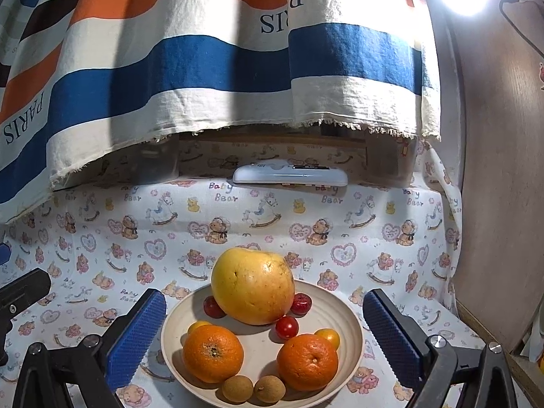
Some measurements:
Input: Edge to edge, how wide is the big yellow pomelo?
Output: 85 millimetres
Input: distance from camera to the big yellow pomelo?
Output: 213 millimetres
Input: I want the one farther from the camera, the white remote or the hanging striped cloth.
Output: the white remote
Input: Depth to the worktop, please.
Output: 305 millimetres
